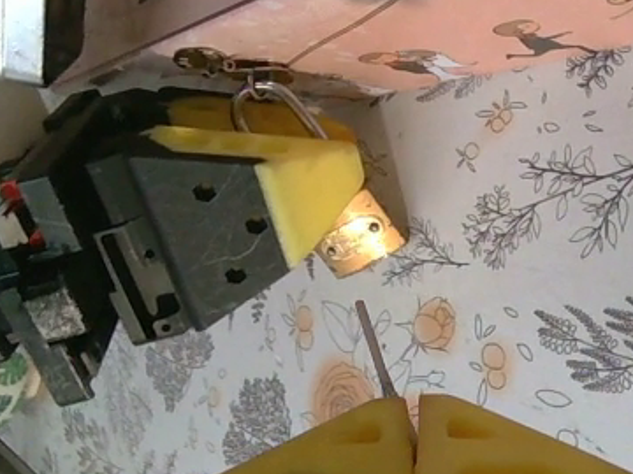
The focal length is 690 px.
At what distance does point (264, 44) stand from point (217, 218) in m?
0.051

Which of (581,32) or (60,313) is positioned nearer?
(581,32)

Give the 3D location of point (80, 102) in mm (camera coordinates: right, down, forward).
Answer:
(-79, -46, 240)

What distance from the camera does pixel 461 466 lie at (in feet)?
0.239

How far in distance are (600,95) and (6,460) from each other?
57.9 centimetres

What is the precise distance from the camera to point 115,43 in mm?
222

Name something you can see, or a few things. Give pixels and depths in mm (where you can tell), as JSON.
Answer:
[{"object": "slender dark metal key", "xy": [375, 353]}, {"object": "small brass-coloured padlock", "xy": [363, 237], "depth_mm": 228}]

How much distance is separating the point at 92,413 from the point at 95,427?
1.1 cm

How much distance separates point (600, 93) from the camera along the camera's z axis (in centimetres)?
17.8

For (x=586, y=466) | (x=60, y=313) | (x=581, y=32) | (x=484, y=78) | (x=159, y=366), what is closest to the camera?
(x=586, y=466)

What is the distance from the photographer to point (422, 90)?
23.5 centimetres

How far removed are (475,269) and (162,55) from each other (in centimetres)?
11.4

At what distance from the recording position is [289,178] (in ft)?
0.660

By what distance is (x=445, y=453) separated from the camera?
2.96 inches

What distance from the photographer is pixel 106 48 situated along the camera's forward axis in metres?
0.228

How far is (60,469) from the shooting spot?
49.7 centimetres

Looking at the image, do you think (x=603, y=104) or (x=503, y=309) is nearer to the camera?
(x=603, y=104)

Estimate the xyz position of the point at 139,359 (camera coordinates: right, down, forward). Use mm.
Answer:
(-98, 68, 408)
